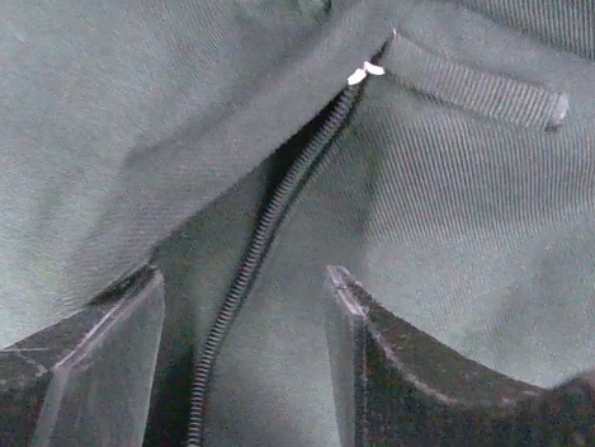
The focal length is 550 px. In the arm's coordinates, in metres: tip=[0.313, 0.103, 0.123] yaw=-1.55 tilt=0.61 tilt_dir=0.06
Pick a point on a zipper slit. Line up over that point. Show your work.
Zipper slit: at (303, 165)
Where the gripper would land: (246, 258)
Error right in the image ≈ 0.018 m
Error up in the image ≈ 0.028 m
Image right, in the arm's axes = (cos(yaw), sin(yaw)) = (cos(-1.55), sin(-1.55)) = (0.021, -1.000)
Image up, in the arm's axes = (-sin(yaw), cos(yaw)) = (1.000, 0.021)
Move = error right × image right + error up × image up = 0.018 × (0.021, -1.000) + 0.028 × (1.000, 0.021) = (0.028, -0.017) m
Goal = tip + move = (0.313, 0.103) + (0.028, -0.017) = (0.341, 0.086) m
Length of the move = √(0.028² + (-0.017)²) = 0.033 m
Lined up to begin with (within 0.02 m)? 0.033 ≥ 0.02, so no
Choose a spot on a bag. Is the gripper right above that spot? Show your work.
Bag: at (105, 114)
Where the gripper would land: (246, 258)
Error right in the image ≈ -0.038 m
Error up in the image ≈ 0.043 m
Image right, in the arm's axes = (cos(yaw), sin(yaw)) = (cos(-1.55), sin(-1.55)) = (0.021, -1.000)
Image up, in the arm's axes = (-sin(yaw), cos(yaw)) = (1.000, 0.021)
Move = error right × image right + error up × image up = -0.038 × (0.021, -1.000) + 0.043 × (1.000, 0.021) = (0.042, 0.039) m
Goal = tip + move = (0.313, 0.103) + (0.042, 0.039) = (0.355, 0.142) m
Length of the move = √(0.042² + 0.039²) = 0.057 m
Lined up (within 0.02 m)? 0.057 ≥ 0.02, so no
